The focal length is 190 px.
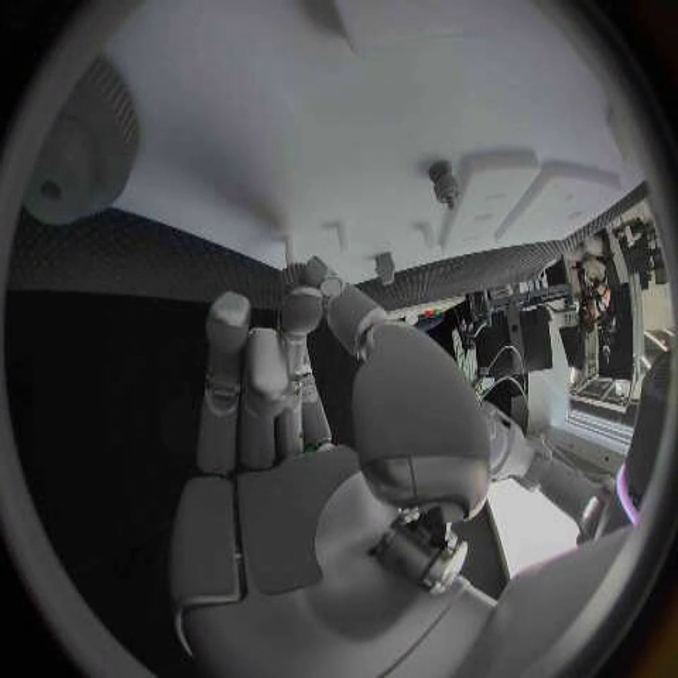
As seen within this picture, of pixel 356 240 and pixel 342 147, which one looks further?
pixel 356 240

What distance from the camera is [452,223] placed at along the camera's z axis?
0.125 metres

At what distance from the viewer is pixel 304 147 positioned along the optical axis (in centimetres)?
6.5

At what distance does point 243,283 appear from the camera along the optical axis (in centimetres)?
19.4

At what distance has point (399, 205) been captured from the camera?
112 millimetres

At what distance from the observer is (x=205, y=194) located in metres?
0.071

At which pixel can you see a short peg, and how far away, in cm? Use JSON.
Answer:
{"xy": [444, 178], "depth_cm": 7.7}

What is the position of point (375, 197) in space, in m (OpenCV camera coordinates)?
(0.025, -0.069, 0.102)

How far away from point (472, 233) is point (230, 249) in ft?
0.708

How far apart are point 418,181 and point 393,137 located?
0.036 meters

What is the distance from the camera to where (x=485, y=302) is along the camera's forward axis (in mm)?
940

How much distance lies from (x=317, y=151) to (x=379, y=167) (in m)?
0.033

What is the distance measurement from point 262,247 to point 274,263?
29 mm

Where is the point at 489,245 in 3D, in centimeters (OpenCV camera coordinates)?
(19.1, -9.2, 17.6)

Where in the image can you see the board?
[424, 99]

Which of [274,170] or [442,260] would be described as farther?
[442,260]

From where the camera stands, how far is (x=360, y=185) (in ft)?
0.303

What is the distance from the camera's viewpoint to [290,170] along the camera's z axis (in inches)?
2.95

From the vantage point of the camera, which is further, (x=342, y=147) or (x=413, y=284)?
(x=413, y=284)
